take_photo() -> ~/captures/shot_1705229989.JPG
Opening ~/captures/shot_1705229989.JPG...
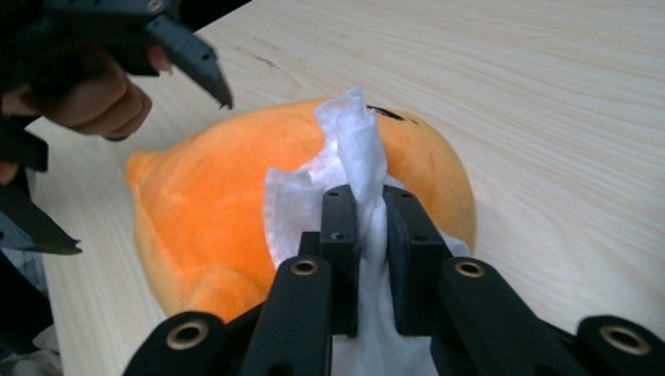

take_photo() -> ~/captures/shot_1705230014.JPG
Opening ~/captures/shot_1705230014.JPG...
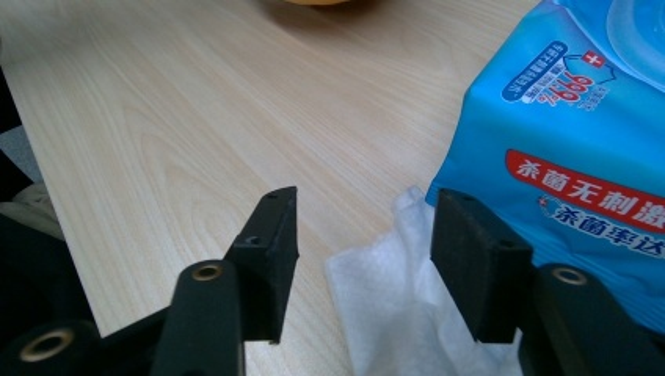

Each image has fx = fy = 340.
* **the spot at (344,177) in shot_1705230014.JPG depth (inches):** 7.1
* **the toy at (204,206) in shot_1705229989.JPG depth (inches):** 5.0
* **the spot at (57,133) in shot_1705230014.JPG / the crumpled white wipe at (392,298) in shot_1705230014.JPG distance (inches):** 10.5
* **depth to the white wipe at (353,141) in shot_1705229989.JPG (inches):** 4.4
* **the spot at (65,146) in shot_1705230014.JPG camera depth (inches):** 9.4
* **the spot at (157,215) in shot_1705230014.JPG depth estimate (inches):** 7.5
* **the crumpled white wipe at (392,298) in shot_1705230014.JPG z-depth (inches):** 5.4
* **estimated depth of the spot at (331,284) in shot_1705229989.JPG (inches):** 2.5
